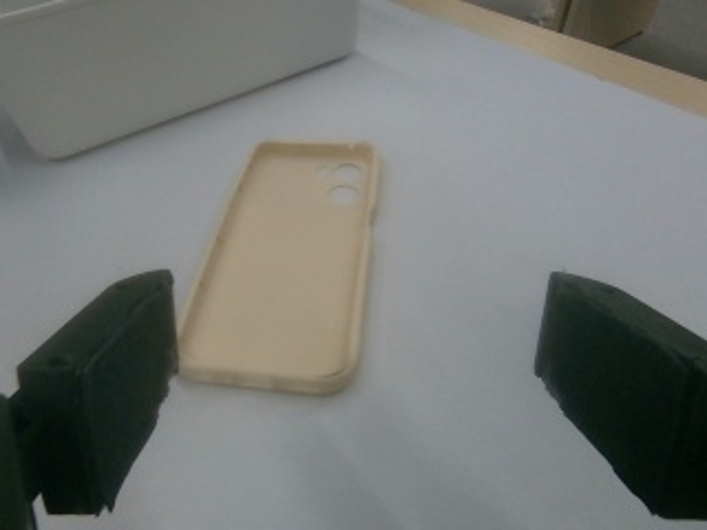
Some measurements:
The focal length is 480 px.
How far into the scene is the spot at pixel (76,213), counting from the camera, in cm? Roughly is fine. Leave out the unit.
27
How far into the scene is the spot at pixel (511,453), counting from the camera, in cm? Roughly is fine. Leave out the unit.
18
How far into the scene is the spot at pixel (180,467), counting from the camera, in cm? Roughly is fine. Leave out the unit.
18
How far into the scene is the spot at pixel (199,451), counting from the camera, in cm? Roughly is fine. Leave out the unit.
18
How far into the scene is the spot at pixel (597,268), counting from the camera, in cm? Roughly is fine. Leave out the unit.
24
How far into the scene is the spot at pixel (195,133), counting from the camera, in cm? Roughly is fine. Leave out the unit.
33
